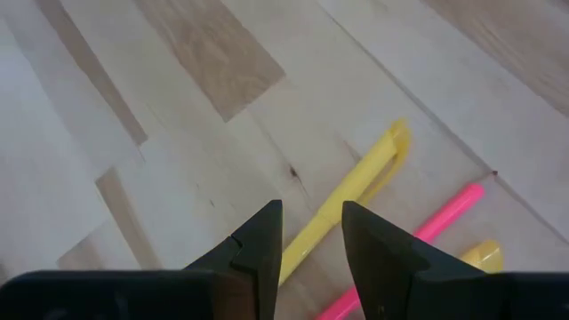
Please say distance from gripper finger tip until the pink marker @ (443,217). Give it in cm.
~7.3 cm
